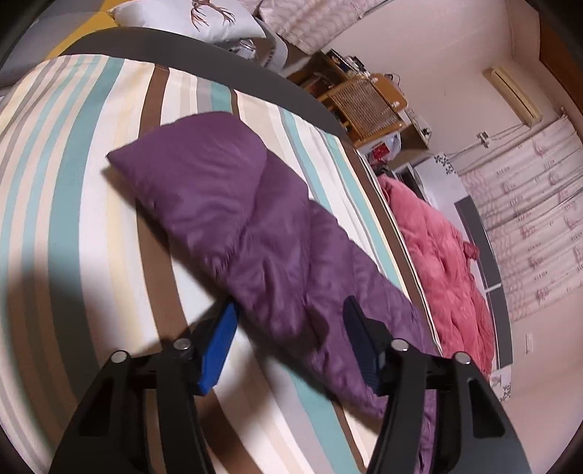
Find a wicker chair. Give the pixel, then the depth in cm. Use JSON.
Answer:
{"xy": [367, 105], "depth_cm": 96.7}

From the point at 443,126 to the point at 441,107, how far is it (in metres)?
0.247

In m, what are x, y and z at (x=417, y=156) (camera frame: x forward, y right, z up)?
(2.010, 1.327, 0.855)

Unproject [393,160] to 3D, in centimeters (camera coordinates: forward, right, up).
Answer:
(214.8, 109.1, 82.5)

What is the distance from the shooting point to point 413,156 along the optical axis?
2.051 meters

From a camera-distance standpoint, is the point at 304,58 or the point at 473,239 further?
the point at 473,239

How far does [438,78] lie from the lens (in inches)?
57.60

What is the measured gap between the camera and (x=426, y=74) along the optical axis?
4.694 feet

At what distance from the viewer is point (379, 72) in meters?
1.428

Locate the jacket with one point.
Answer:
[253, 227]

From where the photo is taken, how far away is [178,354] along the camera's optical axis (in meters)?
0.066

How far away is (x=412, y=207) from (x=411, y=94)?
2.084m

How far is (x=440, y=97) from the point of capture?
1.727 metres

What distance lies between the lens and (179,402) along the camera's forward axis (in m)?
0.046

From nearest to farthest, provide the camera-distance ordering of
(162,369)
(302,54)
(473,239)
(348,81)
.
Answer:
(162,369), (348,81), (302,54), (473,239)

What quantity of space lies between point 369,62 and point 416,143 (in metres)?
1.037

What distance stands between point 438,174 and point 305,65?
1.568m

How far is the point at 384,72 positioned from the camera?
1.435 m

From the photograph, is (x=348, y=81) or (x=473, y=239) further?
(x=473, y=239)
